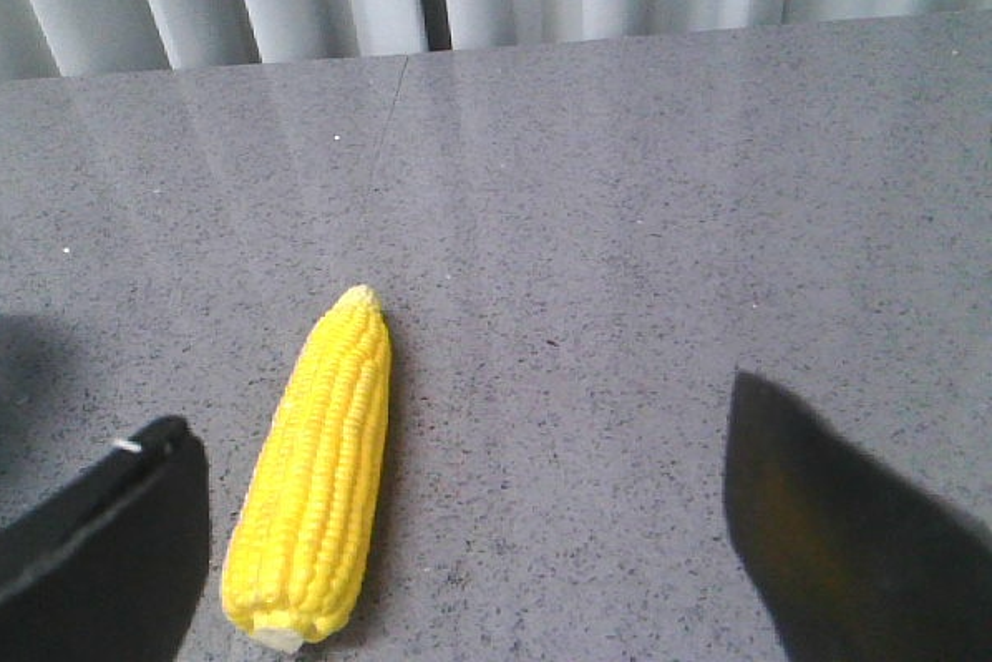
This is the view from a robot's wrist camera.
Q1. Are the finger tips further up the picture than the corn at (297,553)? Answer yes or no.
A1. Yes

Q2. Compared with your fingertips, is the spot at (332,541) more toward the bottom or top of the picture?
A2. Bottom

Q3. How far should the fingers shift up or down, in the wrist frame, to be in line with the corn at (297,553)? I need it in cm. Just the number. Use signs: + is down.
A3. 13

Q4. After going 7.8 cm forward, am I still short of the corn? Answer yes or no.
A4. Yes

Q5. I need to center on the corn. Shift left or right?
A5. left

